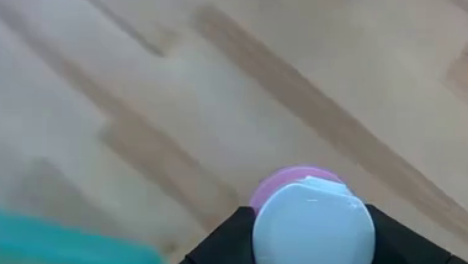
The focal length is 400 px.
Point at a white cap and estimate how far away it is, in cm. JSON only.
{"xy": [315, 225], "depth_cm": 8.7}
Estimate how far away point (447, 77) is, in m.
0.216
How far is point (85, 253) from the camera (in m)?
0.230
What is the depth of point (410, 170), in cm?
21.7
